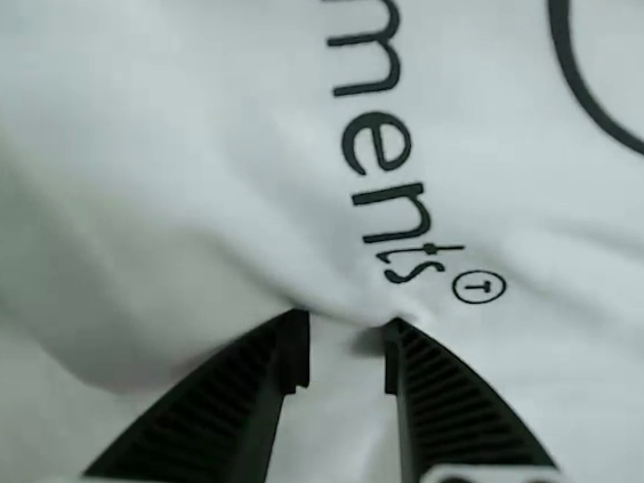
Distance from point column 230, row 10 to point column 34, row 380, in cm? 10.5 cm or so.
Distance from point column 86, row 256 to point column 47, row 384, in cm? 4.7 cm or so.
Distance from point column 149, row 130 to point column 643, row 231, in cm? 11.3 cm or so.
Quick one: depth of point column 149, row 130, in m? Somewhere near 0.105 m.
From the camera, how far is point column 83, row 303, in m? 0.119 m or so.
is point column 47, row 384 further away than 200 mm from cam No.
